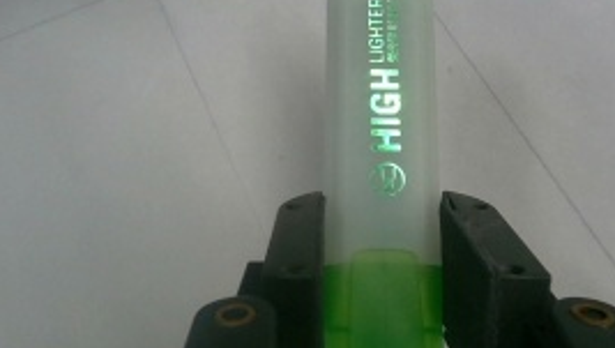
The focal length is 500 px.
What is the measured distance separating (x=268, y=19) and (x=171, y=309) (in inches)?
4.42

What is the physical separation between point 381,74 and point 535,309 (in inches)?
2.12

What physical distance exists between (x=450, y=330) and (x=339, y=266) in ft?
0.074

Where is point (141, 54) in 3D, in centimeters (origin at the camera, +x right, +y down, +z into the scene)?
(-6.2, -4.5, 19.4)

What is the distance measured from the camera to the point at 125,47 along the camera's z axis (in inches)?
7.74

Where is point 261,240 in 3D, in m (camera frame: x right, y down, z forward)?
(-0.015, 0.022, 0.161)

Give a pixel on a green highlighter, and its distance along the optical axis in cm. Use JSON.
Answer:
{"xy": [383, 217], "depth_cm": 9.0}

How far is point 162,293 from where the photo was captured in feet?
0.512

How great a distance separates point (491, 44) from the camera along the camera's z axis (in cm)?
18.1

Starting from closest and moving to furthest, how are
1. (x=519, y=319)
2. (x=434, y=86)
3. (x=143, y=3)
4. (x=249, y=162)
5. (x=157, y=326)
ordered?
(x=519, y=319) < (x=434, y=86) < (x=157, y=326) < (x=249, y=162) < (x=143, y=3)

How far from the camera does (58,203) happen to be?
6.76 inches

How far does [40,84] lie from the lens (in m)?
0.193

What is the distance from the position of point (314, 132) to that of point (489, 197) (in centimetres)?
6.2

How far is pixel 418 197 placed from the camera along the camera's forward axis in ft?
0.300

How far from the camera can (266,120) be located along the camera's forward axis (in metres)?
0.178

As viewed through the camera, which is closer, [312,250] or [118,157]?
[312,250]

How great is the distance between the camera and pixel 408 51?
102 mm

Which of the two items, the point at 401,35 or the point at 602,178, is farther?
the point at 602,178
